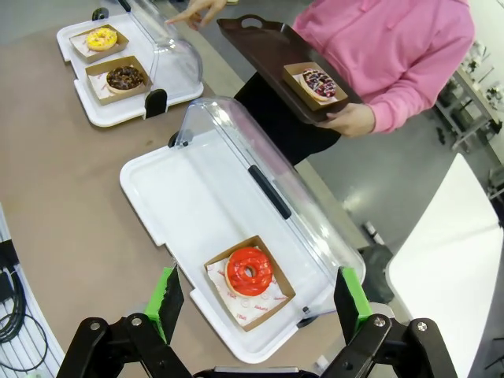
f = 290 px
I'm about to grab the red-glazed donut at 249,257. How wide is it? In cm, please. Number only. 8.9
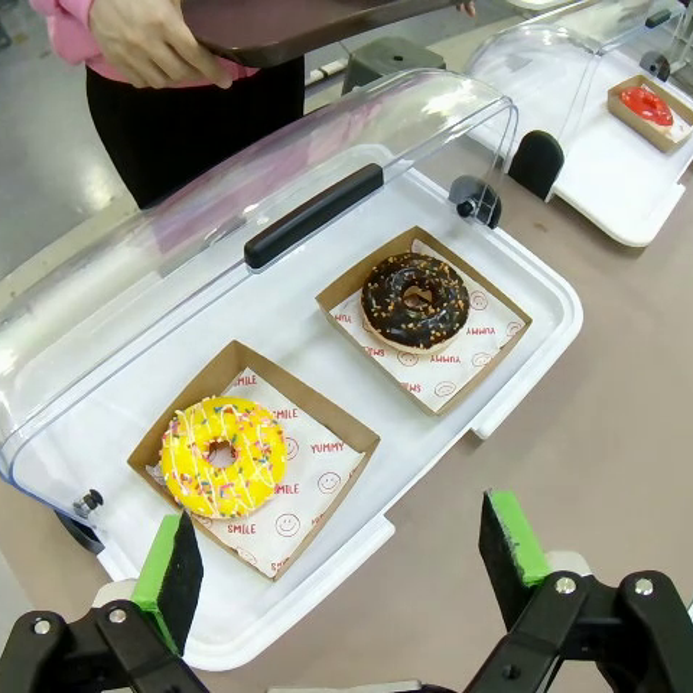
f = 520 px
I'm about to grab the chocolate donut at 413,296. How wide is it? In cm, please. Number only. 9.1
